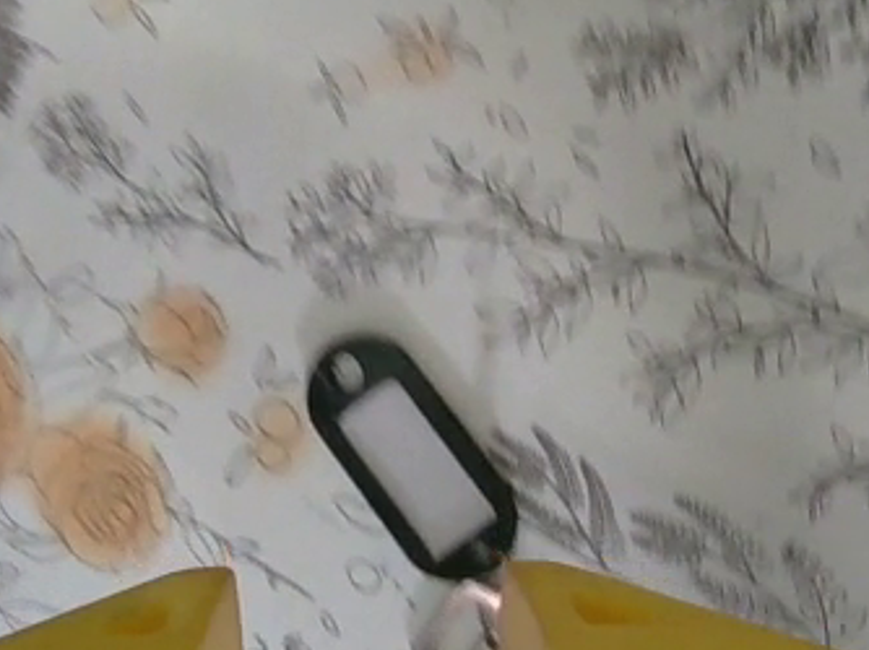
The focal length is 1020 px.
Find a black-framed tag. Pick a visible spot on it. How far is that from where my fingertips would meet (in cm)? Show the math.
Where the fingertips would meet: at (371, 614), depth: about 9.3 cm
Black-framed tag: at (446, 508), depth: about 17.9 cm
Ahead = object depth - fingertip depth = 17.9 - 9.3 = 8.6 cm
Right of the fingertips: about 1.4 cm
Down from the fingertips: about 1.4 cm
Straight-line distance = sqrt(ahead^2 + right^2 + down^2) = sqrt(8.6^2 + 1.4^2 + 1.4^2) = 8.8 cm
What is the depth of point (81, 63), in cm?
20.2
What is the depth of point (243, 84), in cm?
19.1
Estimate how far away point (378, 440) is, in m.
0.183
